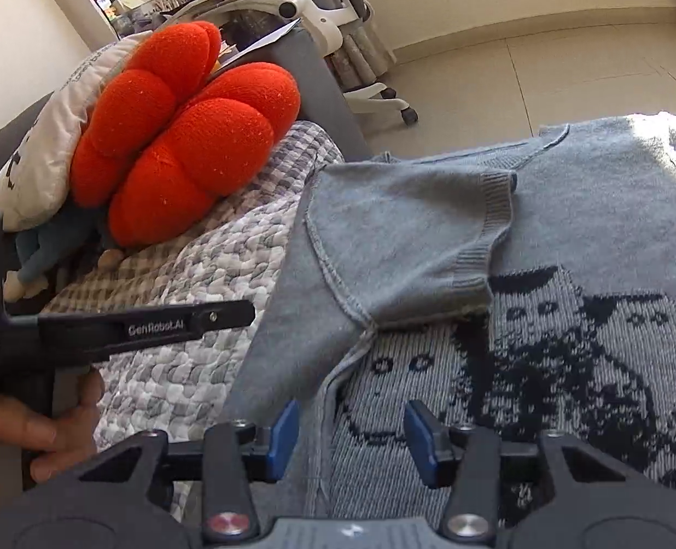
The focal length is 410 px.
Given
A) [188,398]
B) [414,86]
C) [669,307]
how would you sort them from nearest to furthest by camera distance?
[669,307] < [188,398] < [414,86]

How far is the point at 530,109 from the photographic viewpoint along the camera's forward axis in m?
1.110

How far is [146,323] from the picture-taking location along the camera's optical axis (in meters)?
0.173

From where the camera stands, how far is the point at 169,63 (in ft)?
1.566

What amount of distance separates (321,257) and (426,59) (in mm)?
1888

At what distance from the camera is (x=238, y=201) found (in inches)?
20.54

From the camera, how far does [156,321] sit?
17.8 cm

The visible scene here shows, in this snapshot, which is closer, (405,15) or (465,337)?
(465,337)

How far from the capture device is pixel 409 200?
0.953 feet

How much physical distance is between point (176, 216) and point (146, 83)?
19.2 centimetres

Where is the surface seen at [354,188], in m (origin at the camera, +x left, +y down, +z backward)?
(-0.013, -0.071, -0.331)

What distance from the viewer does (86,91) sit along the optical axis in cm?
49.1

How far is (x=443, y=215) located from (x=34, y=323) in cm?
24.5

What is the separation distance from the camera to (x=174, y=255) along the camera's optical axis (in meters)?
0.420

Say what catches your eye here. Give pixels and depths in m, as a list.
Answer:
- short sleeve (400, 235): 0.270 m
- grey sweater (619, 252): 0.183 m

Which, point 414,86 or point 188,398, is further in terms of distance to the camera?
point 414,86

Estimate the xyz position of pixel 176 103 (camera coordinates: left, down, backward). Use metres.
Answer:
(0.229, -0.248, -0.514)

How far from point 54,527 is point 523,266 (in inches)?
8.87
